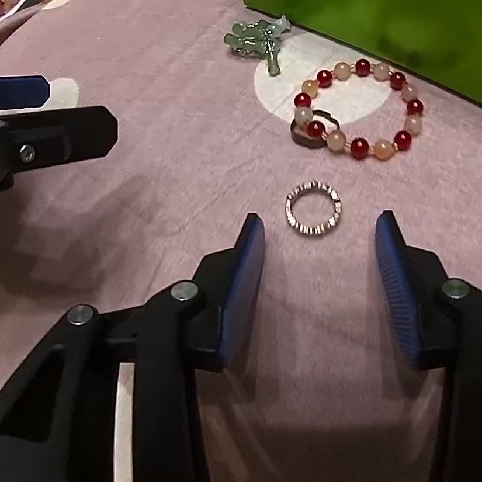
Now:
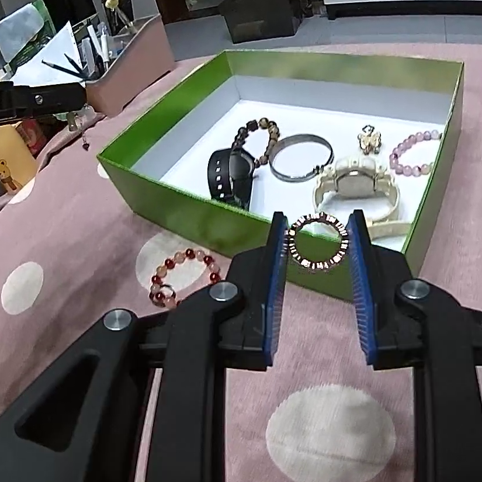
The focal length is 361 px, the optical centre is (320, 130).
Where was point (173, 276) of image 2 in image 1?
[331, 99]
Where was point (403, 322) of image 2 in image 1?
on the gripper
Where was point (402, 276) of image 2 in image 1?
on the gripper
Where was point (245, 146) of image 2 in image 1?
out of view
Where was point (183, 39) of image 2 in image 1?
out of view
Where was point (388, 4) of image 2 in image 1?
out of view
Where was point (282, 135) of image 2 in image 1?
out of view
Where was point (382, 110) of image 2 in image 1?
out of view
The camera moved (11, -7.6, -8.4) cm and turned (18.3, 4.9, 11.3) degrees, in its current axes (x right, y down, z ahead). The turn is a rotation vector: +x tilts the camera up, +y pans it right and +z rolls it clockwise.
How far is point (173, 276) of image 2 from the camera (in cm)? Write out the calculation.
Same point in image 1: (331, 99)
Lens distortion: too large to triangulate
Depth by eye ≈ 25.5 cm
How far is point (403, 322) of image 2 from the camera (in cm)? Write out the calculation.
Same point in image 1: it moves with the camera, so can't triangulate
Depth by eye ≈ 6.8 cm
